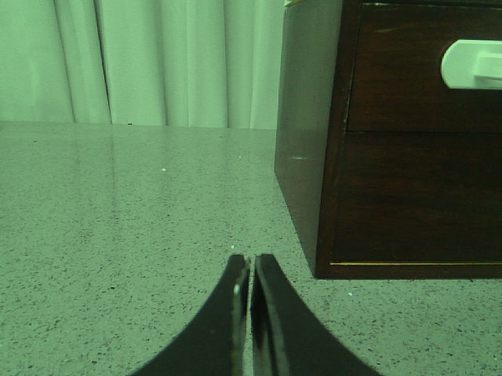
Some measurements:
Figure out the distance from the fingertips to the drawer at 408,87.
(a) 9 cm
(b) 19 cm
(b) 19 cm
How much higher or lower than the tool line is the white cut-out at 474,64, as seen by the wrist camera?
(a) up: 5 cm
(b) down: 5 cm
(a) up: 5 cm
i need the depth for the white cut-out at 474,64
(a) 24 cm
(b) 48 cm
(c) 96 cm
(a) 24 cm
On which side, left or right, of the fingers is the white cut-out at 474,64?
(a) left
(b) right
(b) right
